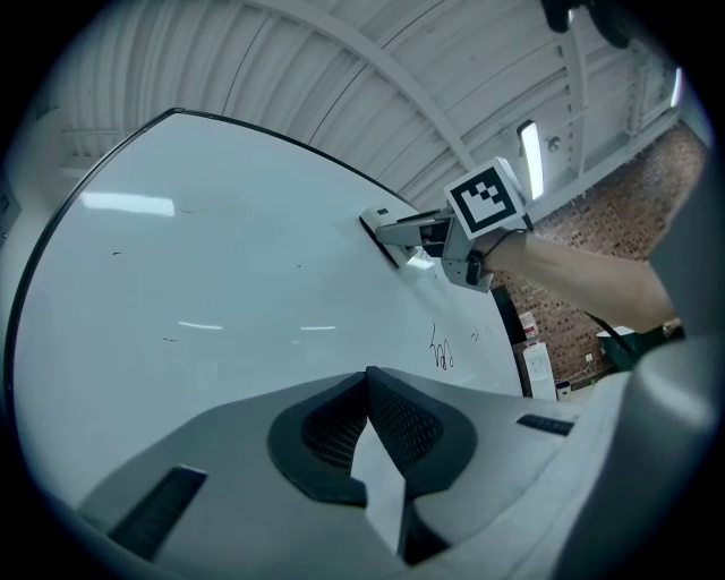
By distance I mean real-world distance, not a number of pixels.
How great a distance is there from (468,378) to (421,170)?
1777mm

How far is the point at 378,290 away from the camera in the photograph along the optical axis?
23.0cm

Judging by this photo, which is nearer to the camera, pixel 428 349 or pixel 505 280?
pixel 428 349

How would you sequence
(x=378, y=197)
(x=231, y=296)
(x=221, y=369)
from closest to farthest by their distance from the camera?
(x=221, y=369), (x=231, y=296), (x=378, y=197)

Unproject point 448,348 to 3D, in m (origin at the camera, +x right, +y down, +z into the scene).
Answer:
(0.150, 0.105, 0.275)

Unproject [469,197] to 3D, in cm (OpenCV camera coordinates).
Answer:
(10.5, -9.0, 14.1)

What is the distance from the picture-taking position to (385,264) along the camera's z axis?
0.27 metres

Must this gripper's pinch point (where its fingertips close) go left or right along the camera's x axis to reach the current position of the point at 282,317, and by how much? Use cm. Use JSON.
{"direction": "left", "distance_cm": 7.8}

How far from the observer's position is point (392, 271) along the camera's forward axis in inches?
10.57

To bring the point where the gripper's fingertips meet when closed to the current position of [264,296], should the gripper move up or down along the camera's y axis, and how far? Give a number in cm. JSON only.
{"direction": "up", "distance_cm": 4.7}

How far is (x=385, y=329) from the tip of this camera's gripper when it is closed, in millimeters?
99

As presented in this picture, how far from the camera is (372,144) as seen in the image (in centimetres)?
114.2

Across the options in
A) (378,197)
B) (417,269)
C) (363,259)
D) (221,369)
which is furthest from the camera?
(378,197)

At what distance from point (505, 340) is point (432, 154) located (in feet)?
5.22

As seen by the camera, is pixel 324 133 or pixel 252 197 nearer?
pixel 252 197

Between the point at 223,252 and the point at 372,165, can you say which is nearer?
the point at 223,252

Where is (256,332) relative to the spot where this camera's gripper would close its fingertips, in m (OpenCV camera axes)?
(-0.093, -0.019, 0.011)

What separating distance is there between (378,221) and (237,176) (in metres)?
0.21

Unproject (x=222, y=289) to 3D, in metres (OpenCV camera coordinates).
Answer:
(-0.114, 0.000, 0.117)

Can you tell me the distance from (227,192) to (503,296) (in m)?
2.29

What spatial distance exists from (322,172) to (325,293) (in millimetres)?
247

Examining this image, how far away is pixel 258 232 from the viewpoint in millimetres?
157

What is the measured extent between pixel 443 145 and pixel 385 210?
160.0 centimetres

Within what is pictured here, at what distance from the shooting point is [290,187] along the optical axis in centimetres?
21.2

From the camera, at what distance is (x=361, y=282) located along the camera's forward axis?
21.6cm

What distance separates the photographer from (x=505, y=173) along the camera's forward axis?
4.31 inches

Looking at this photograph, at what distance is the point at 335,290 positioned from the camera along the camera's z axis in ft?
0.61
